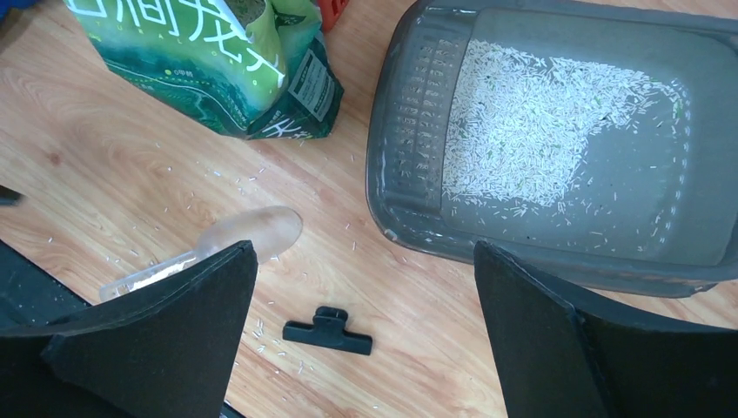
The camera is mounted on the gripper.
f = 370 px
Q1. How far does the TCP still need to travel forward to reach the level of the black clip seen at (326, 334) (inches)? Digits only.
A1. 2.9

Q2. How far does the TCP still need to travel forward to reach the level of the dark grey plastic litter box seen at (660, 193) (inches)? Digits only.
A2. 7.5

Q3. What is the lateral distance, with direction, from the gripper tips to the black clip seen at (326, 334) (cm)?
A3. left 3.7

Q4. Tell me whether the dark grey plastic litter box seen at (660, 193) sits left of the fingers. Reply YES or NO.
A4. NO

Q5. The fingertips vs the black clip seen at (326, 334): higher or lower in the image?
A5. higher

